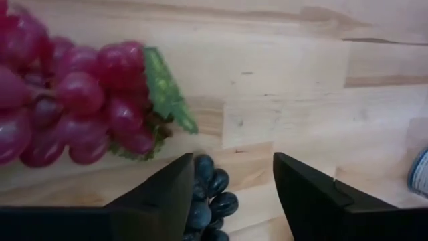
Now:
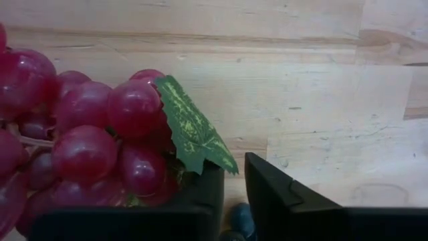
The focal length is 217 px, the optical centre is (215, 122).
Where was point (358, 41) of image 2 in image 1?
[300, 16]
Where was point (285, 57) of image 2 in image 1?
[237, 27]
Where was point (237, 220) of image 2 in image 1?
[198, 167]
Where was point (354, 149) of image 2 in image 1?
[302, 112]
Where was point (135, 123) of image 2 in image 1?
moved
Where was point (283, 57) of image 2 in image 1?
[235, 27]
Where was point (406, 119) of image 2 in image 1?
[347, 87]
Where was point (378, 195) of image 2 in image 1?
[324, 154]
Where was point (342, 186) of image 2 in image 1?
[292, 144]
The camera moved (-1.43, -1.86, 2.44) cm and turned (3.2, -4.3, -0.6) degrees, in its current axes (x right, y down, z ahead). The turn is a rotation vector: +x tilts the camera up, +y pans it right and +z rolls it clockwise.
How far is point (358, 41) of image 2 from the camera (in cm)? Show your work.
Same point in image 1: (300, 16)
Lens distortion: small
Corrected for the turn = (300, 16) rotated by (-3.2, 4.3, 0.6) degrees = (318, 28)
Shift in x = 318 - 358 = -40 px
Pixels from centre = 318 - 215 = 103 px
Depth = (focal length · move right - pixels from centre · move ahead) / shift = (217 · (-1.43) - 103 · 2.44) / (-40) = (-310.31 - 251.32) / (-40) = -561.63 / (-40) = 14.0 cm
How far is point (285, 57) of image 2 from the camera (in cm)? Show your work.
Same point in image 1: (237, 27)
Lens distortion: small
Corrected for the turn = (237, 27) rotated by (-3.2, 4.3, 0.6) degrees = (254, 41)
Shift in x = 254 - 285 = -31 px
Pixels from centre = 254 - 215 = 39 px
Depth = (focal length · move right - pixels from centre · move ahead) / shift = (217 · (-1.43) - 39 · 2.44) / (-31) = (-310.31 - 95.16) / (-31) = -405.47 / (-31) = 13.1 cm
